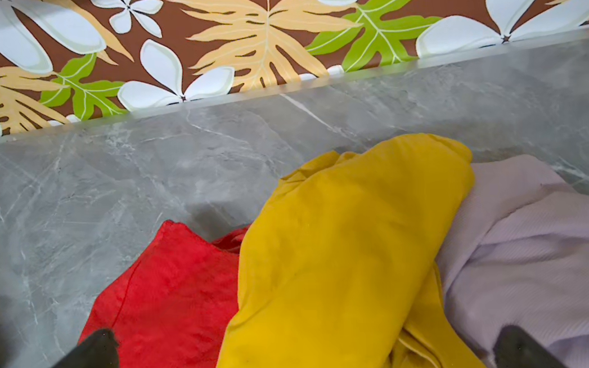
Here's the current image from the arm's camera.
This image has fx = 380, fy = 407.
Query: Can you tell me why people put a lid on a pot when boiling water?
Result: A lid traps heat and steam, so the water boils faster.
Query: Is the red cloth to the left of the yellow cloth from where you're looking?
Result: Yes, it is.
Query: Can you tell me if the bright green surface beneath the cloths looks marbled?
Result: The surface does look marbled, but it's grey rather than bright green.
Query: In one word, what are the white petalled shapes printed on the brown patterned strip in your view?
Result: Flowers
Query: Based on this photo, what's the distance between the lilac garment @ (583, 264) and point (237, 362)? Roughly is fine. Tell me briefly.
Result: approx 21 centimetres
Query: How far is the lilac garment @ (583, 264) from me, looking through this camera? Roughly is fine. Answer in a sentence.
Result: Its depth is about 22 centimetres.
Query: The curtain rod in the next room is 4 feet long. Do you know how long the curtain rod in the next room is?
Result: The curtain rod in the next room is 4 feet long.
